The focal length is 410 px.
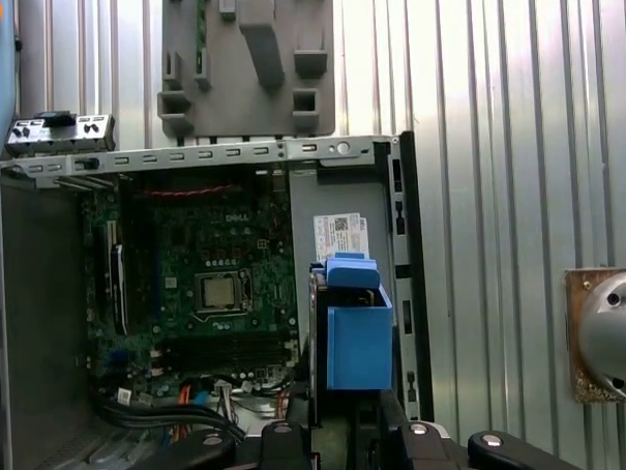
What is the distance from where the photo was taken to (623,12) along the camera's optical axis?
0.499 meters

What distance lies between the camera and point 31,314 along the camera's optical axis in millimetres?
373

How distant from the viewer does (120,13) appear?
19.80 inches

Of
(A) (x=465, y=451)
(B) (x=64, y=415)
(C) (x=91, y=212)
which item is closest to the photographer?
(A) (x=465, y=451)

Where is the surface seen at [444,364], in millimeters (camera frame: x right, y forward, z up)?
(158, 485, -156)

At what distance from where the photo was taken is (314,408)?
131mm

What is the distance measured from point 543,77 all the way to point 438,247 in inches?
9.81

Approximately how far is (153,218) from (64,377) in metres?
0.190

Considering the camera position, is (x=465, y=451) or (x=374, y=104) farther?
(x=374, y=104)

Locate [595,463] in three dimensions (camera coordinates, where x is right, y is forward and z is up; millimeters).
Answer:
(339, 479, -274)

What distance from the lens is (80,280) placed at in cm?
46.3

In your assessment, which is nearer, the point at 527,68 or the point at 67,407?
the point at 67,407

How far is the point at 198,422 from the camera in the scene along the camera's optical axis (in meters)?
0.403

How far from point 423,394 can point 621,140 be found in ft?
1.372

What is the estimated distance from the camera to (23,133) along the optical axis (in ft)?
1.184

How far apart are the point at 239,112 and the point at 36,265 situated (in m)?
0.268

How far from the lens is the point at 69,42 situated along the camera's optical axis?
0.502 meters

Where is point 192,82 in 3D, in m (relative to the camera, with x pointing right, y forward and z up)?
(-0.143, 0.488, 0.182)

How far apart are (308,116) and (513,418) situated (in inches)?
16.92

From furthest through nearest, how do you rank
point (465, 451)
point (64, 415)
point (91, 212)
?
point (91, 212) → point (64, 415) → point (465, 451)

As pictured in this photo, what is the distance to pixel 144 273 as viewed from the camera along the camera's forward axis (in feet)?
1.445

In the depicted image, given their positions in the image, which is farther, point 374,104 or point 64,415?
point 374,104

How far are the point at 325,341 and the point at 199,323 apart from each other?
0.371 metres
